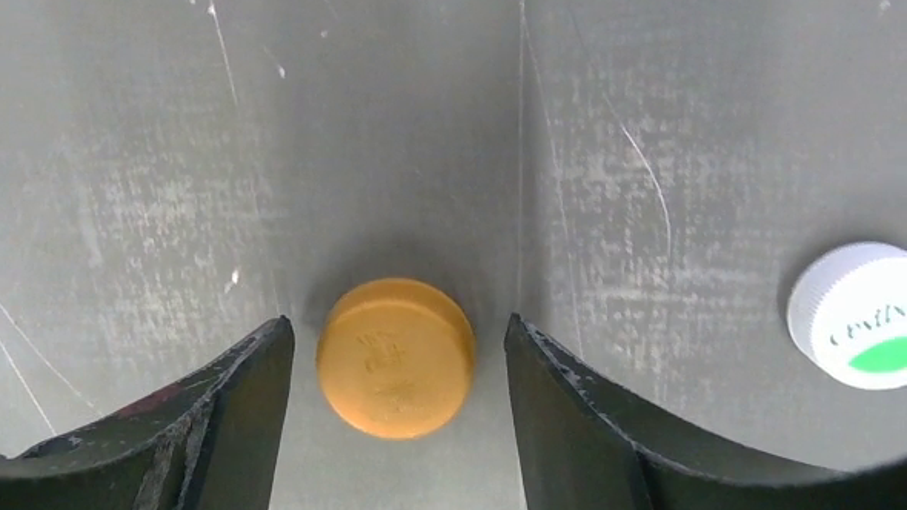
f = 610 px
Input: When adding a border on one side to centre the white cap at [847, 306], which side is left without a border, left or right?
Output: left
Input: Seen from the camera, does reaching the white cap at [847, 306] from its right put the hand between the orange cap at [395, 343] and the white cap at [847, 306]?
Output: no
